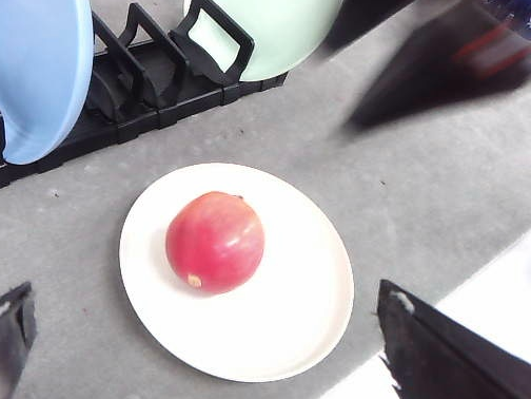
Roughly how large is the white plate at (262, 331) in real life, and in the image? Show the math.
Real size ≈ 20.5 cm
Opposite edges: (128, 218), (345, 327)
Size in the image = √((345 - 128)² + (327 - 218)²) = 243 px
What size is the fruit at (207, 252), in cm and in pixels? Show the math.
Real size ≈ 7.9 cm
Opposite edges: (182, 278), (252, 208)
Size in the image = √((252 - 182)² + (278 - 208)²) = 99 px
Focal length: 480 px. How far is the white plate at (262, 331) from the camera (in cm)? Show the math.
Distance from the camera = focal length · real size / size in the image = 480 · 20.5 / 243 = 40.5 cm
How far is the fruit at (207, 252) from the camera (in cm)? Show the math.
Distance from the camera = focal length · real size / size in the image = 480 · 7.9 / 99 = 38.3 cm
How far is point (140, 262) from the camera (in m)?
0.402
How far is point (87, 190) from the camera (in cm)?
44.5
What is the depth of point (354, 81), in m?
0.648
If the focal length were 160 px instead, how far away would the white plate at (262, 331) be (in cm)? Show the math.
Distance from the camera = focal length · real size / size in the image = 160 · 20.5 / 243 = 13.5 cm
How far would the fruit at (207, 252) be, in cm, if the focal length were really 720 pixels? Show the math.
Distance from the camera = focal length · real size / size in the image = 720 · 7.9 / 99 = 57.5 cm
